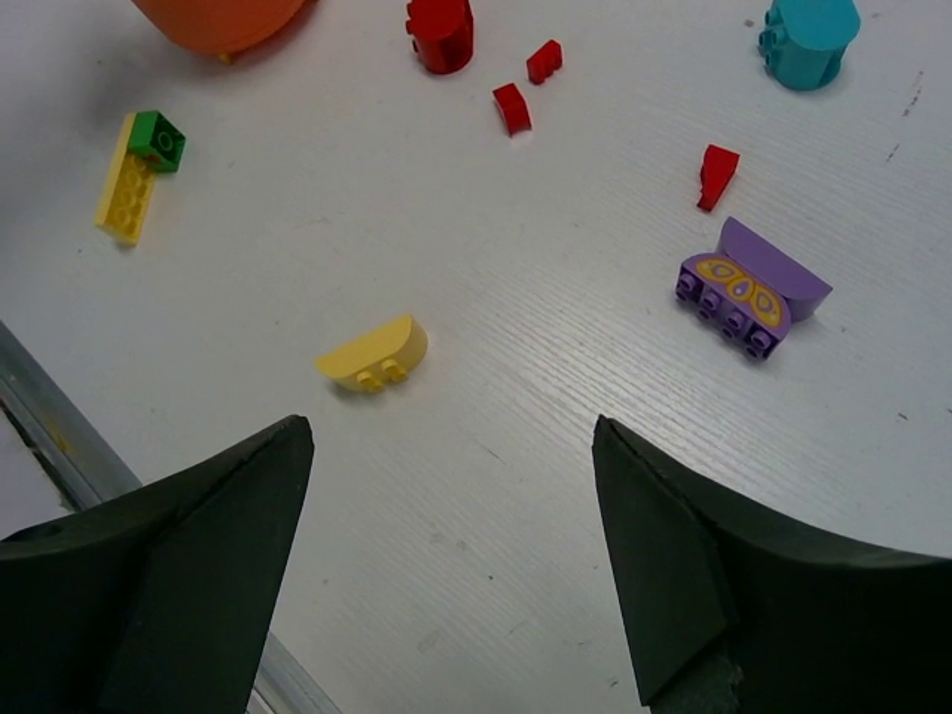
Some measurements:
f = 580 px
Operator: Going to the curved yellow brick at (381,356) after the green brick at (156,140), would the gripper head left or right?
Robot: right
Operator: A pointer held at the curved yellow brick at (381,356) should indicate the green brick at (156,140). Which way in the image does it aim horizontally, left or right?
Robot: left
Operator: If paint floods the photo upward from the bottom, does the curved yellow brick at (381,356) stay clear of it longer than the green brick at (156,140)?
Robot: no
